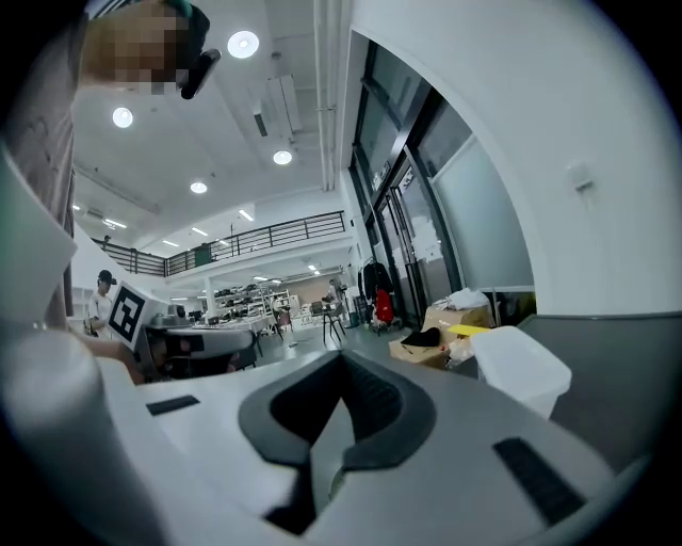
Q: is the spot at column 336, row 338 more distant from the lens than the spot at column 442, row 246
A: yes
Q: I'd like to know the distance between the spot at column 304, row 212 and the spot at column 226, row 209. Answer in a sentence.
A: The vector from the spot at column 304, row 212 to the spot at column 226, row 209 has a length of 3.07 meters.
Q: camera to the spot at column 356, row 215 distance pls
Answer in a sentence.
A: From the viewpoint of this photo, the spot at column 356, row 215 is 4.06 meters away.
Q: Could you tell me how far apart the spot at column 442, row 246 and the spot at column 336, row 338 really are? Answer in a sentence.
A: The distance of the spot at column 442, row 246 from the spot at column 336, row 338 is about 2.68 meters.
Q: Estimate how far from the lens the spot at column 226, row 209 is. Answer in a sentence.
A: The z-distance from the camera to the spot at column 226, row 209 is 5.12 meters.
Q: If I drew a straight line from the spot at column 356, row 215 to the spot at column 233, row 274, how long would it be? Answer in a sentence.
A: The actual distance between the spot at column 356, row 215 and the spot at column 233, row 274 is close to 4.59 meters.
